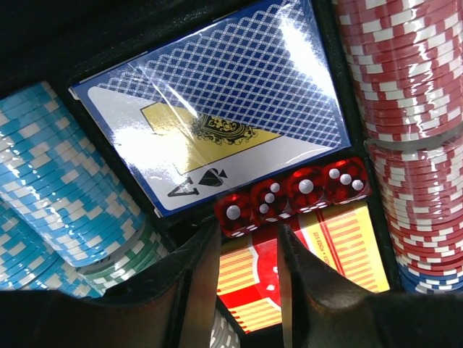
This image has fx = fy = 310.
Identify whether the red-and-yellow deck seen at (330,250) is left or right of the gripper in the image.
right
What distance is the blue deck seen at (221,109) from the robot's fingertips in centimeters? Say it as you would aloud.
six centimetres
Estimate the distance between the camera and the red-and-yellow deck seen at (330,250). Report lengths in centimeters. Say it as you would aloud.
sixteen centimetres
